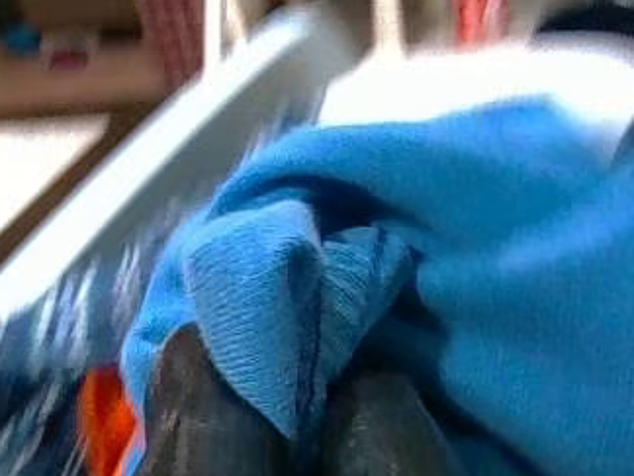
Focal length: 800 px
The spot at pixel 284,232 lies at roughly 0.08 metres from the camera.
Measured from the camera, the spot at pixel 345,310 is 0.08 metres away.
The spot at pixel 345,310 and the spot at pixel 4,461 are 0.19 metres apart.
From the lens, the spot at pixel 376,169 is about 0.10 metres away.
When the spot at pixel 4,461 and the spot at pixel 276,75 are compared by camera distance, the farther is the spot at pixel 276,75.
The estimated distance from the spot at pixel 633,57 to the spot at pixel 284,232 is 0.26 metres.
